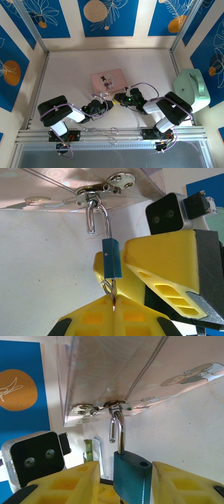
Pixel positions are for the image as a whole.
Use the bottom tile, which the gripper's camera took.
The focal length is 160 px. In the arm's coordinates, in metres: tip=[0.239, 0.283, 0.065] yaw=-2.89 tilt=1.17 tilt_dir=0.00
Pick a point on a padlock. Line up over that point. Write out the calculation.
Padlock: pixel (131, 483)
Where the gripper would land: (125, 468)
Error right in the picture ≈ 0.009 m
Error up in the picture ≈ -0.003 m
Picture right, in the arm's axes = (cos(yaw), sin(yaw)) = (cos(-2.89), sin(-2.89)) = (-0.969, -0.249)
Picture up, in the arm's axes = (-sin(yaw), cos(yaw)) = (0.249, -0.969)
Move = error right * picture right + error up * picture up = 0.009 * (-0.969, -0.249) + (-0.003) * (0.249, -0.969) = (-0.009, 0.001) m
New position = tip + move = (0.239, 0.283) + (-0.009, 0.001) = (0.230, 0.284) m
Length of the move = sqrt((-0.009)^2 + 0.001^2) = 0.009 m
Lined up to begin with (within 0.02 m)? 0.009 < 0.02, so yes
